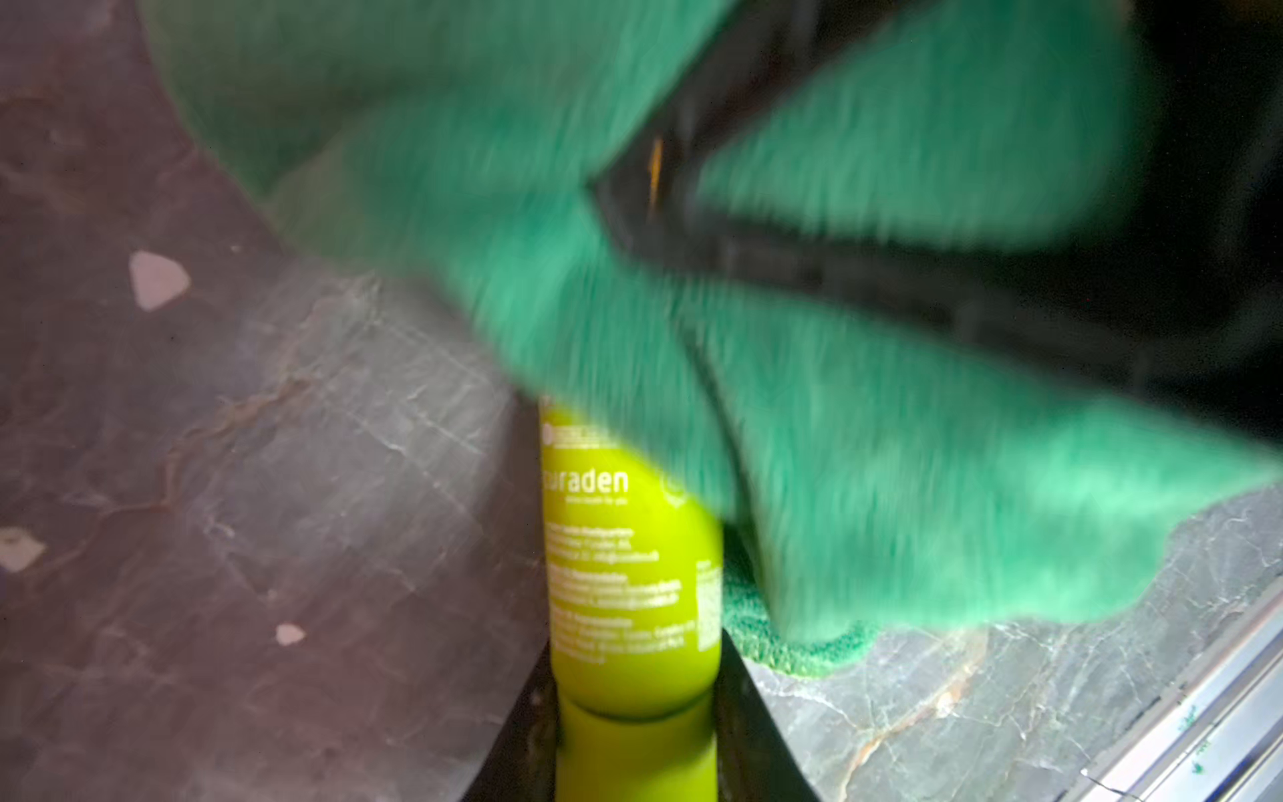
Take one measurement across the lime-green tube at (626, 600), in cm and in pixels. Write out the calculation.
True size: about 3.0 cm
Opposite edges: (549, 603), (721, 597)
Size in pixels = sqrt((721 - 549)^2 + (603 - 597)^2) = 172 px
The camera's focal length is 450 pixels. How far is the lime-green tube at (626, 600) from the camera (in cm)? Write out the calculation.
Distance from the camera = focal length * true size / size in pixels = 450 * 3.0 / 172 = 7.8 cm
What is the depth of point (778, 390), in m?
0.07
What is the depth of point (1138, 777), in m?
0.14
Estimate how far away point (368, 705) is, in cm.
9.0
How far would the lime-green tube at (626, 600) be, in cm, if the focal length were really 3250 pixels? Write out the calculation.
Distance from the camera = focal length * true size / size in pixels = 3250 * 3.0 / 172 = 56.7 cm
